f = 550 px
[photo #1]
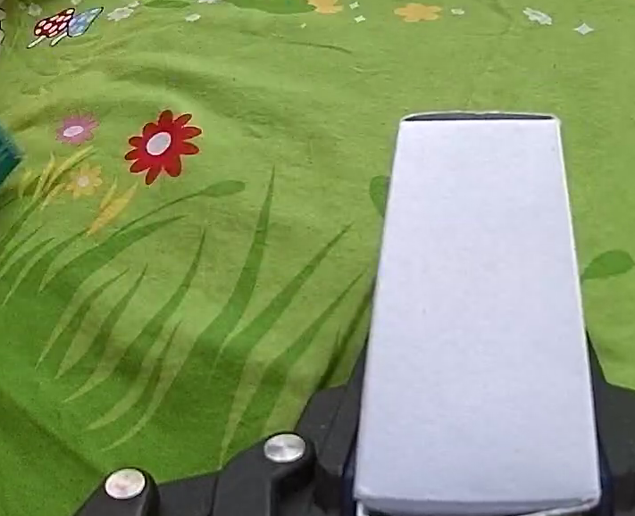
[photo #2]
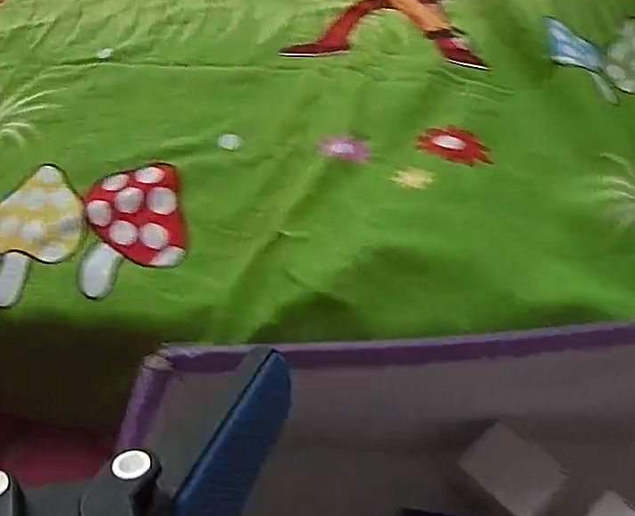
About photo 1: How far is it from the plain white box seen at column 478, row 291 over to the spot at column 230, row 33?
Straight line: 0.203 metres.
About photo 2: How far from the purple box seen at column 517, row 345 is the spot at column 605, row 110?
~0.141 metres
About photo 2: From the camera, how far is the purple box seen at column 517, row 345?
Maybe 0.182 metres.
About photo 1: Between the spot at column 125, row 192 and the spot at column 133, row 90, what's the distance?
Close to 0.067 metres.
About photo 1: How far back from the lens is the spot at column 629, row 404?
The spot at column 629, row 404 sits about 0.081 metres away.
